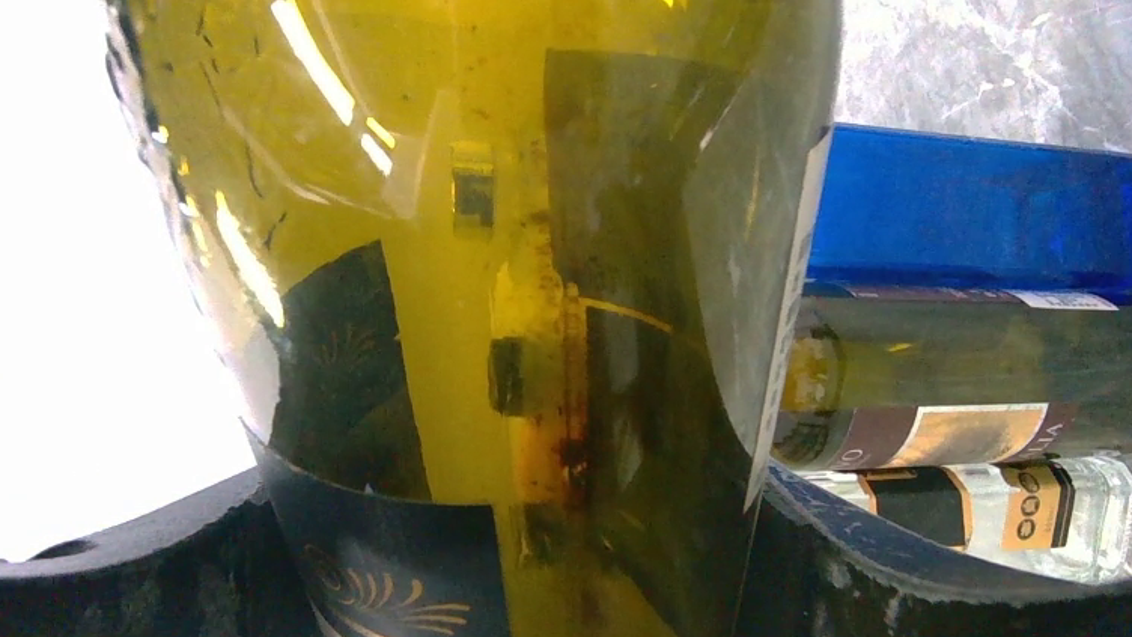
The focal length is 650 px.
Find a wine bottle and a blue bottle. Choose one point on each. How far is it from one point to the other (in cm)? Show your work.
Wine bottle: at (1036, 517), depth ≈ 27.8 cm
Blue bottle: at (952, 211), depth ≈ 25.9 cm
Difference across the image ≈ 13.6 cm
Depth difference = 27.8 - 25.9 = 1.9 cm
Distance = sqrt(difference across the image^2 + depth difference^2) = sqrt(13.6^2 + 1.9^2) = 13.7 cm
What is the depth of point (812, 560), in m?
0.075
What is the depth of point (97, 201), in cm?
59.8
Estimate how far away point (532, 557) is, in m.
0.073
